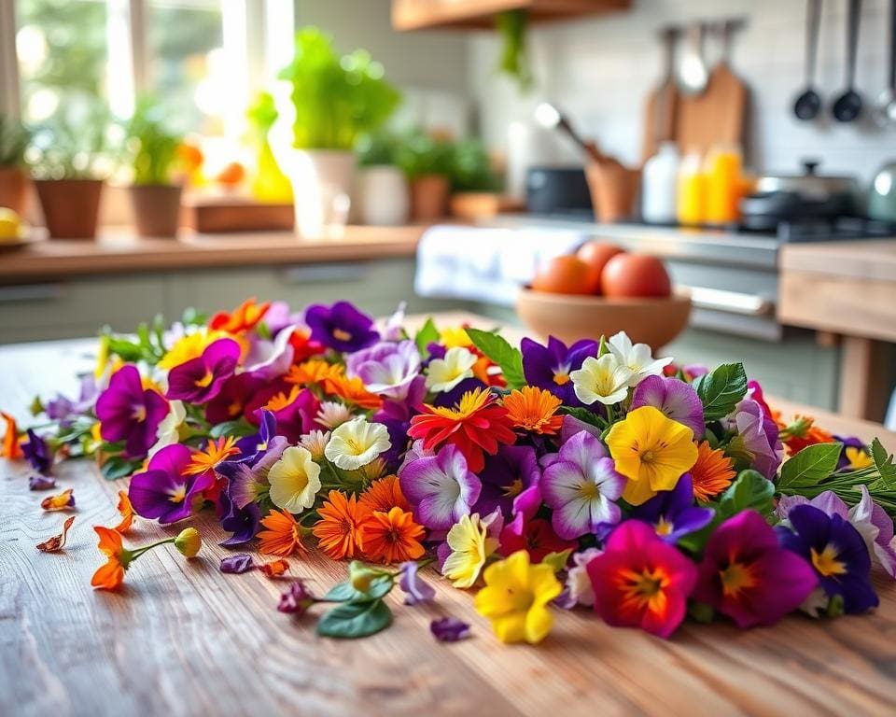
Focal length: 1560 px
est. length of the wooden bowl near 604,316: 0.2 meters
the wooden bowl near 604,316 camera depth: 1.9 meters
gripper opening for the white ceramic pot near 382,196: 0.1 meters
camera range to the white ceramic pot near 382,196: 3.4 meters
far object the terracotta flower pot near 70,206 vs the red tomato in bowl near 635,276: the terracotta flower pot
